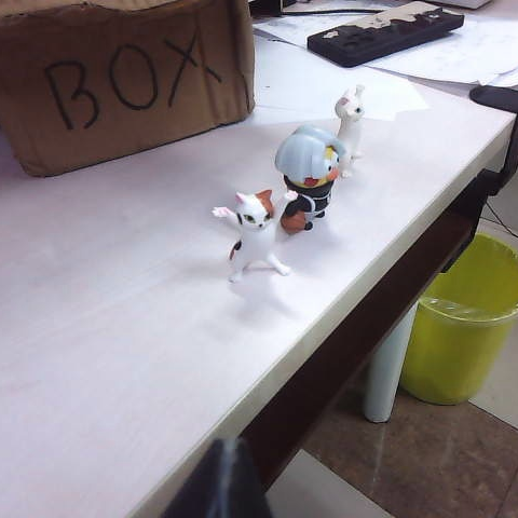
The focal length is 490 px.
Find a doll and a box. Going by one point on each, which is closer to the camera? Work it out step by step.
Doll: pixel (307, 159), depth ~ 26.8 cm
Box: pixel (98, 81), depth ~ 34.4 cm
Comparison: 26.8 < 34.4
Answer: doll
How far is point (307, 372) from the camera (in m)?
0.284
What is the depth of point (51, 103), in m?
0.335
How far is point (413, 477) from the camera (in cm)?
96.4
